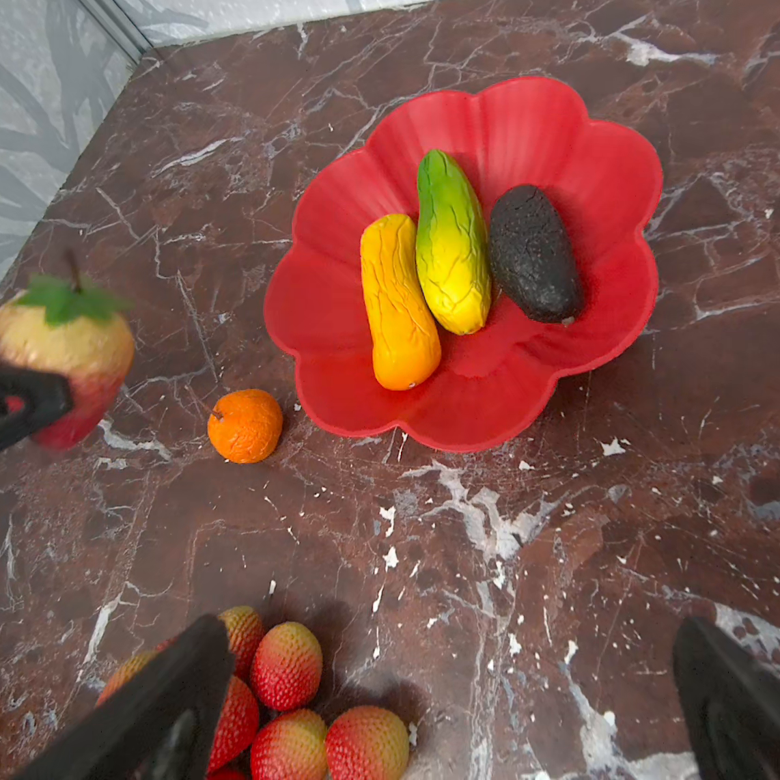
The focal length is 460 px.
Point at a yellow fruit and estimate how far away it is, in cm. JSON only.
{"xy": [397, 301], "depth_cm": 29.0}
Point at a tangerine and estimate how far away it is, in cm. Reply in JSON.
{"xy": [244, 425], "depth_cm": 30.4}
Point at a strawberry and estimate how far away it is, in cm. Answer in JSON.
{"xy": [67, 357], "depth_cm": 18.8}
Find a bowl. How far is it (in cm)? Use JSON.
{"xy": [609, 159], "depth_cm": 28.1}
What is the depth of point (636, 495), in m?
0.246
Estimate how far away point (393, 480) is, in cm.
29.5
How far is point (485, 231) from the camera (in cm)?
31.4
